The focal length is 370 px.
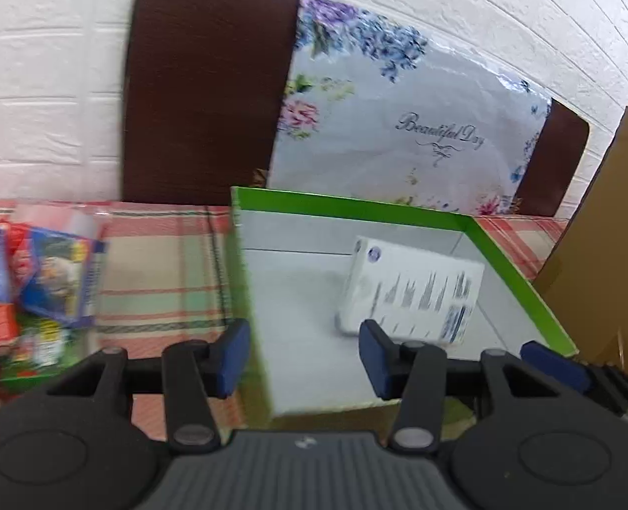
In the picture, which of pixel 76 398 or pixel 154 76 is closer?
pixel 76 398

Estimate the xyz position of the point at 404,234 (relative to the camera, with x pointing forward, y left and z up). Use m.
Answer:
(0.390, -0.097, 0.022)

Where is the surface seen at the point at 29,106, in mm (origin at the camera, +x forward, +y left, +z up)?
(282, 297, 154)

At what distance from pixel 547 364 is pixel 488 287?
0.17 metres

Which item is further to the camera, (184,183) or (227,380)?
(184,183)

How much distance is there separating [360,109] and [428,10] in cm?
16.5

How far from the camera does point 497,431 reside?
0.06m

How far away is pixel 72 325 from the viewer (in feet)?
0.65

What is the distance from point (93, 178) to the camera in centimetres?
36.5

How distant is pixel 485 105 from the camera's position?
470 mm

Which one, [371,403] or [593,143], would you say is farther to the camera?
[593,143]

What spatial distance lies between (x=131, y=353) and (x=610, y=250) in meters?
0.43

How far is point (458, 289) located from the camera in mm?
297

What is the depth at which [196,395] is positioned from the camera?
0.241 feet

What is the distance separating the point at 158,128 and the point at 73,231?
141 mm

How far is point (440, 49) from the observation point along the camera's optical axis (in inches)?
15.51

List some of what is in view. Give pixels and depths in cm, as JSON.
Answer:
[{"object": "green-rimmed tray", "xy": [352, 208], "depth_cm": 35.5}, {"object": "white carton", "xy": [412, 295], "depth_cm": 29.0}, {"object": "desk", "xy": [153, 278], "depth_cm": 29.7}]

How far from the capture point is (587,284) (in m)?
0.31
